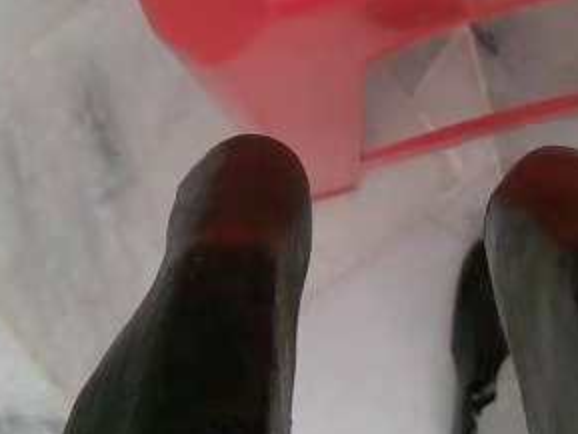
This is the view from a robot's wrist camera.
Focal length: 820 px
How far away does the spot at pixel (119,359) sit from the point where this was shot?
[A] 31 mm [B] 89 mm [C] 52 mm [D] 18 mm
B
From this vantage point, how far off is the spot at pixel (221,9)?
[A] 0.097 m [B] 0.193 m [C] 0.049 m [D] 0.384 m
B
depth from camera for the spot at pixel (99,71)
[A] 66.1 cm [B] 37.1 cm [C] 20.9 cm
A
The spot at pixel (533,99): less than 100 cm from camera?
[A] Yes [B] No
A
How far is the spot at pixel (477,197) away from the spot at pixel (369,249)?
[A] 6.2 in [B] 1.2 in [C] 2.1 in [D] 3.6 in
D
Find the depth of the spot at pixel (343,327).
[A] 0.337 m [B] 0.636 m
B
